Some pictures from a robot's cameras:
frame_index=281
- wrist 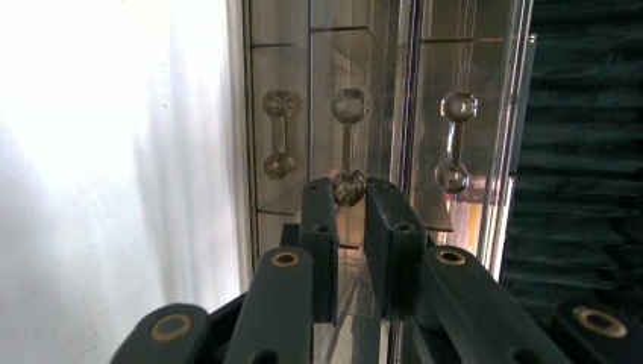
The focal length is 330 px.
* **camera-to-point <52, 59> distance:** 67 mm
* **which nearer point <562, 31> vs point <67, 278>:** point <67, 278>
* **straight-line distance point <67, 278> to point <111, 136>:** 35 mm
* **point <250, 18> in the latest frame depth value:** 133 mm
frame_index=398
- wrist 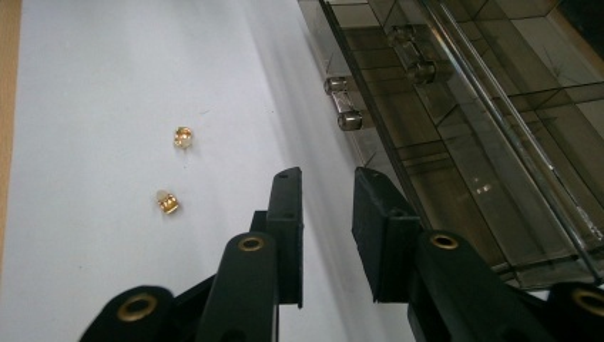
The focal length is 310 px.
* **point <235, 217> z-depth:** 193 mm
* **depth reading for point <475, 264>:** 63 mm
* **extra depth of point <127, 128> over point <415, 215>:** 132 mm
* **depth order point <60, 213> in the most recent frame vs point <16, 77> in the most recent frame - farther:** point <16, 77> in the most recent frame
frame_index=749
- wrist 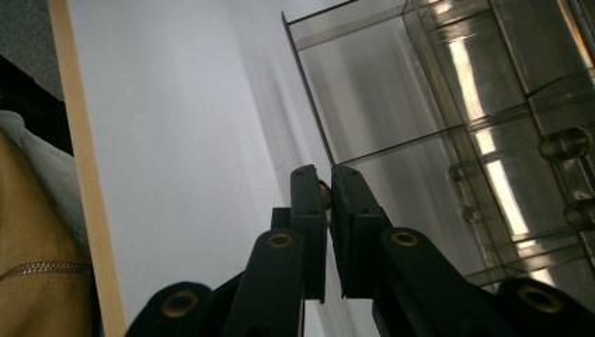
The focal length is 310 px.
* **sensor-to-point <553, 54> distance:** 109 mm
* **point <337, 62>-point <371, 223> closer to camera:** point <371, 223>
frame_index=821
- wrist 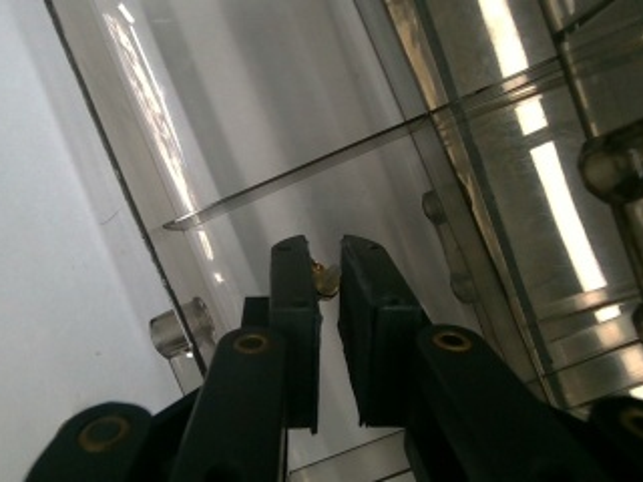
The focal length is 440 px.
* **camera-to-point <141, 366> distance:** 142 mm
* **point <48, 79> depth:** 138 mm
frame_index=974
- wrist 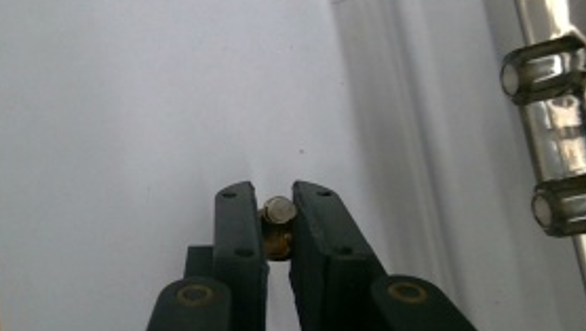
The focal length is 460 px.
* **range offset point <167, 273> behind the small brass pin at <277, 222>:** 42 mm
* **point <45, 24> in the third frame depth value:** 903 mm
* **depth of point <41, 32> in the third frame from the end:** 902 mm
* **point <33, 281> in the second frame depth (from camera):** 160 mm
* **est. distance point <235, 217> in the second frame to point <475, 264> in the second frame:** 151 mm
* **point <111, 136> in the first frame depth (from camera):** 82 mm
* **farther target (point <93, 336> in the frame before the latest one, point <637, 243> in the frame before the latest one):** point <93, 336> in the frame before the latest one
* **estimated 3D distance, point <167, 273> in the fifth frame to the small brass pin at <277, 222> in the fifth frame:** 57 mm
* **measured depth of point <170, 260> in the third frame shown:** 191 mm
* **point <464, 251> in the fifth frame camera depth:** 134 mm
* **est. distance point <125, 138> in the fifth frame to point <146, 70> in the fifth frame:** 21 mm
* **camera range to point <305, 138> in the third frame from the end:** 199 mm
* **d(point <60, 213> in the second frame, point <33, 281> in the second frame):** 37 mm
